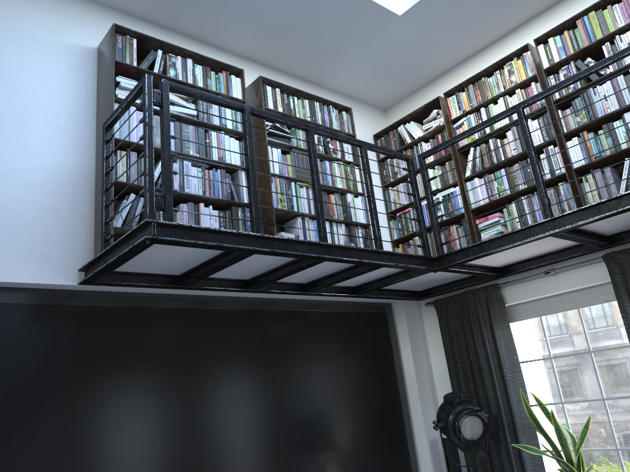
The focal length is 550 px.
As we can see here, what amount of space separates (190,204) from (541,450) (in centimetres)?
308

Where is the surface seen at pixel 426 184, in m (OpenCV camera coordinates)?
(0.86, -0.23, 4.18)

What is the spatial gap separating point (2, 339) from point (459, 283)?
3.55 metres

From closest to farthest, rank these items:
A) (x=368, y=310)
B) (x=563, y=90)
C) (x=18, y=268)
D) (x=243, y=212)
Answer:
(x=18, y=268)
(x=243, y=212)
(x=563, y=90)
(x=368, y=310)

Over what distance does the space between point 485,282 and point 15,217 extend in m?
3.61

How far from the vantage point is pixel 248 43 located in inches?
181

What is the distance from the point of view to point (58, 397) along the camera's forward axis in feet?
10.0

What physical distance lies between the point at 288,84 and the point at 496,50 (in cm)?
192

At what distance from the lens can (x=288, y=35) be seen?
4.56m

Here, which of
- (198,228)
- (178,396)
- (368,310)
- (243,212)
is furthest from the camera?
(368,310)

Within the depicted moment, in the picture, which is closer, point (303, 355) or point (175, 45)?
point (175, 45)

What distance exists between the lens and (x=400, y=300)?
5.06 metres

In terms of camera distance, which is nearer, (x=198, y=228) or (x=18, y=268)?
(x=198, y=228)

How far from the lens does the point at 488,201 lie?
4.52 metres

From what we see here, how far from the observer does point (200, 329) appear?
3765 mm

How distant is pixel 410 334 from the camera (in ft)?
16.4

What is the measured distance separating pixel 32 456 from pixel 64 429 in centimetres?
20

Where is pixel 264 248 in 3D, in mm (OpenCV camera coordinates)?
(-279, 189, 2993)

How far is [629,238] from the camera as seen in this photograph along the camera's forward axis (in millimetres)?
3859

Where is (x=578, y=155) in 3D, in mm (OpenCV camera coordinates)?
(1929, -429, 3999)

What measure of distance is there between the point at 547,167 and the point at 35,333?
3672 millimetres

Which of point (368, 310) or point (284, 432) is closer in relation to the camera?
point (284, 432)

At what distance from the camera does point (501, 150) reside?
14.7 feet
